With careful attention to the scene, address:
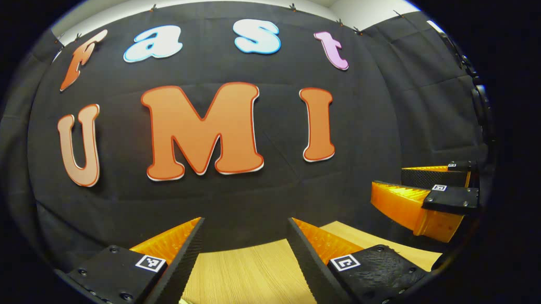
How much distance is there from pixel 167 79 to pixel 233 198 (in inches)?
21.43

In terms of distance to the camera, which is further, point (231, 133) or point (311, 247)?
point (231, 133)

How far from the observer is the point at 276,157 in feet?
1.95

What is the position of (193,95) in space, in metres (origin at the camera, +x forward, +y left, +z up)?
(0.489, 0.257, 0.223)

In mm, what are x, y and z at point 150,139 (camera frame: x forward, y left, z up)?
(440, 392, 48)

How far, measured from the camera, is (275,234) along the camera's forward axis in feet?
2.04

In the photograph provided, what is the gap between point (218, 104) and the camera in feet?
1.67

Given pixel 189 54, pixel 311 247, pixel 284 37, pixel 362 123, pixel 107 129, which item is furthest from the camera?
pixel 362 123

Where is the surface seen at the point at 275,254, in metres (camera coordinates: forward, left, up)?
(0.541, -0.039, -0.458)

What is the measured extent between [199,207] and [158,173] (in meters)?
0.19

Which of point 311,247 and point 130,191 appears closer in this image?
point 311,247

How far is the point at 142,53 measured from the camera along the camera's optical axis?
391 millimetres

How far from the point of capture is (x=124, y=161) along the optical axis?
405 millimetres

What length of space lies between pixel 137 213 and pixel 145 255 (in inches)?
23.47

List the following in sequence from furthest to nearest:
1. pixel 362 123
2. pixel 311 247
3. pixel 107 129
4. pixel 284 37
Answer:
pixel 362 123, pixel 284 37, pixel 107 129, pixel 311 247

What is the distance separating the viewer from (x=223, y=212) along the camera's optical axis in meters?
0.54

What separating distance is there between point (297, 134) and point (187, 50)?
0.57 metres

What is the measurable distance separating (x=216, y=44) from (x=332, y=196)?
0.89 metres

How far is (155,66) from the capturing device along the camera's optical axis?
0.42 meters

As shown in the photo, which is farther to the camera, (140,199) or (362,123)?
(362,123)

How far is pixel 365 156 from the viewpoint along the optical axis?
0.77 metres

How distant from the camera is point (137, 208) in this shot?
42.5 cm

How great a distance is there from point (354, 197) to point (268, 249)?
0.51 metres
